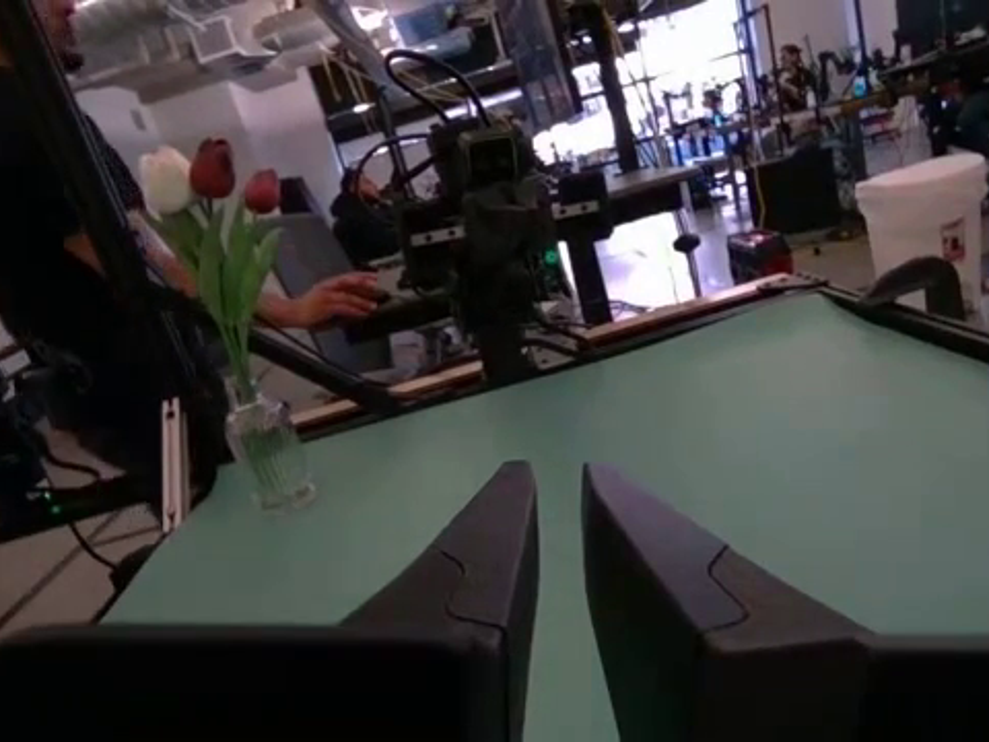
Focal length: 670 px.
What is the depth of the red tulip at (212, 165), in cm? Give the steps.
Real size ≈ 4.6 cm
Edges: (212, 139), (212, 198)
Apparent size = 198 - 139 = 59 px
Depth = focal length * real size / apparent size = 670 * 4.6 / 59 = 52.2 cm
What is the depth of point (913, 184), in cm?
257.2
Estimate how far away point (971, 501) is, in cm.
36.7
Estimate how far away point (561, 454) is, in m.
0.57
